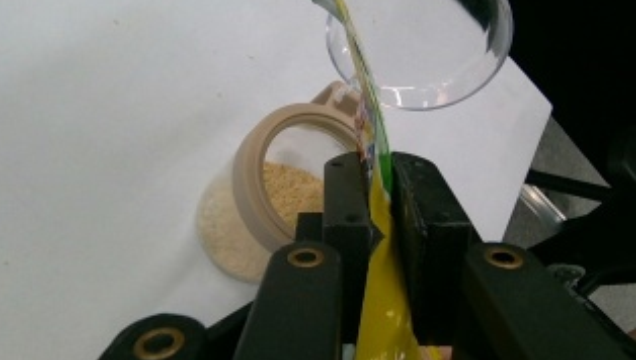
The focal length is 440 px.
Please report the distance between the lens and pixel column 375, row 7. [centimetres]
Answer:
19.2 centimetres
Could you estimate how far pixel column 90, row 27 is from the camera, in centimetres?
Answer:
27.8 centimetres
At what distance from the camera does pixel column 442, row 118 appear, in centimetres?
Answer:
39.8 centimetres
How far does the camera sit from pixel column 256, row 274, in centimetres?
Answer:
26.3 centimetres
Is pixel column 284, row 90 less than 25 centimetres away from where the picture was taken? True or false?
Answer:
false
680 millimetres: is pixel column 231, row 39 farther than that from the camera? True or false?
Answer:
false
